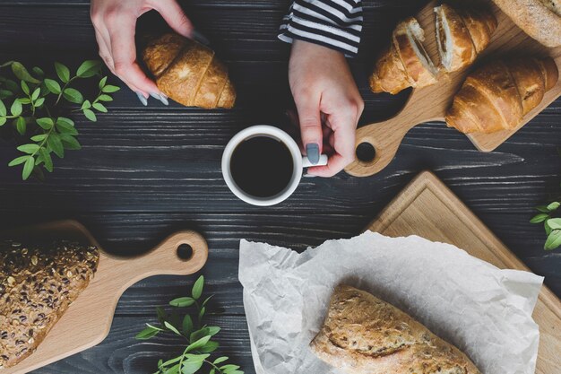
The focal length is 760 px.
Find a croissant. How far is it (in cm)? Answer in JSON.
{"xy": [501, 94], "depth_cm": 76.9}
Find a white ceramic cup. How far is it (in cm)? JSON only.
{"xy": [287, 143], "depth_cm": 76.3}
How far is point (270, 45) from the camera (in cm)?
83.9
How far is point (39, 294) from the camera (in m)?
0.778
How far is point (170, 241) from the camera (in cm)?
82.4
